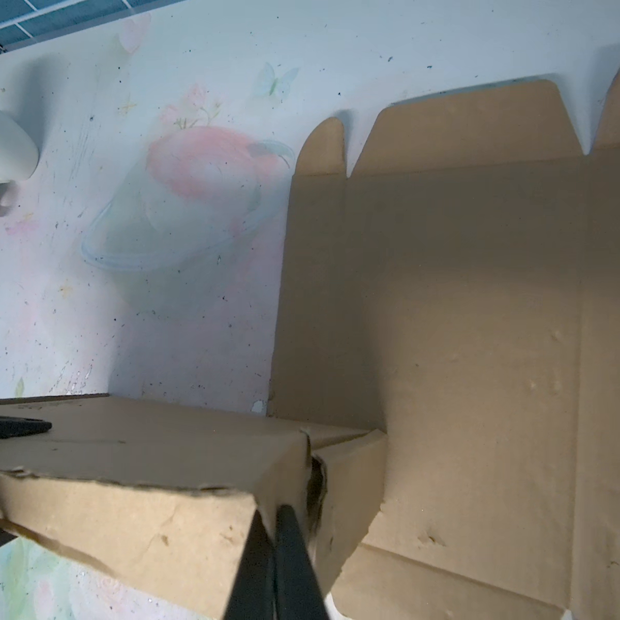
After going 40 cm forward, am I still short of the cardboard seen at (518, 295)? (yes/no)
No

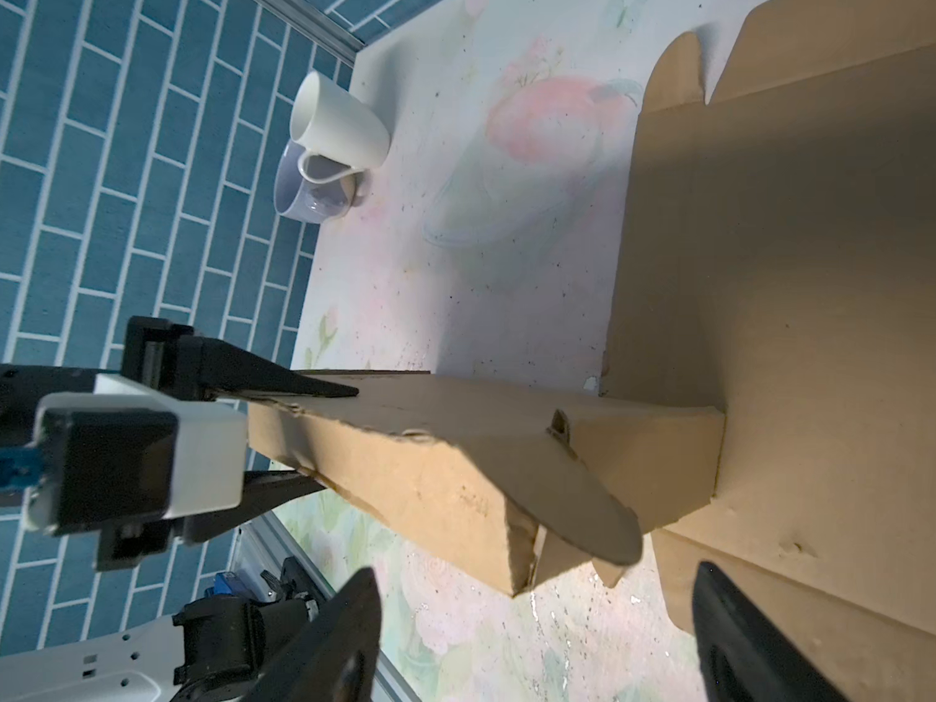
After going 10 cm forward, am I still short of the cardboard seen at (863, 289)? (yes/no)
Yes

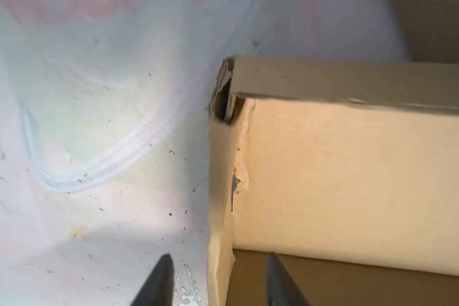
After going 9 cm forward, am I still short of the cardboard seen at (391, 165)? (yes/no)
No

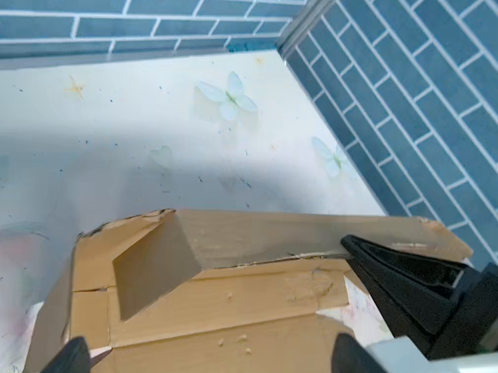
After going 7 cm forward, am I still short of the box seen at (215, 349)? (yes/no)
Yes

